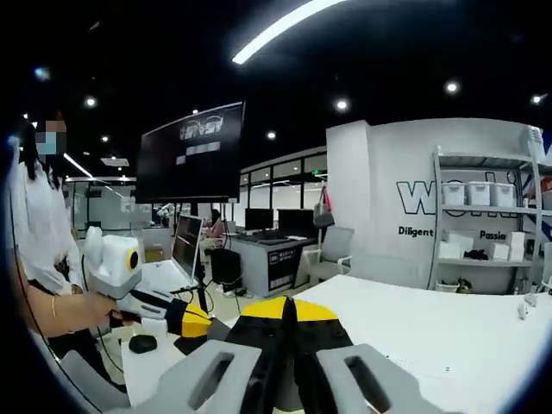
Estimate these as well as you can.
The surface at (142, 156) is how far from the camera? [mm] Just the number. 636
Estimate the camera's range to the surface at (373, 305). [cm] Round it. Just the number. 66
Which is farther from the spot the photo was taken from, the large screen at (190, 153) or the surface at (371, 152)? surface at (371, 152)
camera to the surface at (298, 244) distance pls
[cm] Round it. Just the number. 250
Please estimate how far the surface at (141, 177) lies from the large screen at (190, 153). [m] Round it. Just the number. 0.34
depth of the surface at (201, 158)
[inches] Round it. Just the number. 22
